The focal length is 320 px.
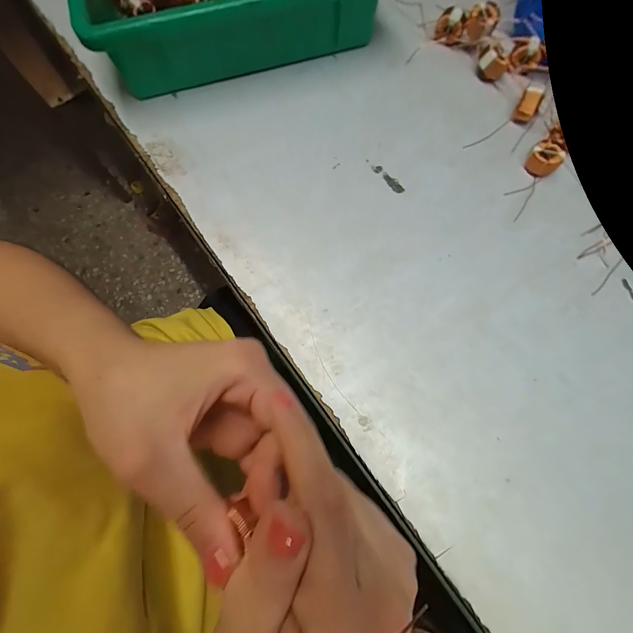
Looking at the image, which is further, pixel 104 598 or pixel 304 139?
pixel 304 139

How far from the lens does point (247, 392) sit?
142 mm

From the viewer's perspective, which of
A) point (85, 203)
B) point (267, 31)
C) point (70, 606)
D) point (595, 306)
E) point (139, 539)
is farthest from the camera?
point (85, 203)

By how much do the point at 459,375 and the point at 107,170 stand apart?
4.411ft

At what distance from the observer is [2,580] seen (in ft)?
0.44

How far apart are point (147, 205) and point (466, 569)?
1074 mm

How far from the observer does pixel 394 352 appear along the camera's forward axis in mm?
222

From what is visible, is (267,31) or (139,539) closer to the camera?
(139,539)

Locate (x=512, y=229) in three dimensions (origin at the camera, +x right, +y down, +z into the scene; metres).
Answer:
(0.147, -0.065, 0.242)

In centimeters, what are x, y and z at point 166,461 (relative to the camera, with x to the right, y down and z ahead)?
(-5.9, 5.8, 12.9)

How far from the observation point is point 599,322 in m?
0.22

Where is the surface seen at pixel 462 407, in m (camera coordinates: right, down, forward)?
(0.095, 0.060, 0.212)

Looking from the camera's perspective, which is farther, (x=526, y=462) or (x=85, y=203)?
(x=85, y=203)

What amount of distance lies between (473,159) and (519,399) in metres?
0.19

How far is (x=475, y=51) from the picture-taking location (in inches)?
11.43

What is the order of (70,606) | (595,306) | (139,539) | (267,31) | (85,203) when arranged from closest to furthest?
(70,606) < (139,539) < (595,306) < (267,31) < (85,203)

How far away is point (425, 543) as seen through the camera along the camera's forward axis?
0.19m

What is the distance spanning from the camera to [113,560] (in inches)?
6.50

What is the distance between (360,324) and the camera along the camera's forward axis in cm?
22.8

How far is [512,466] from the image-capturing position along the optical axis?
200 mm

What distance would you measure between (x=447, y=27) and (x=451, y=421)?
33.2 centimetres

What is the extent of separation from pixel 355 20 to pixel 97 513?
0.39 metres

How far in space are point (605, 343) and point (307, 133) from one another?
272mm
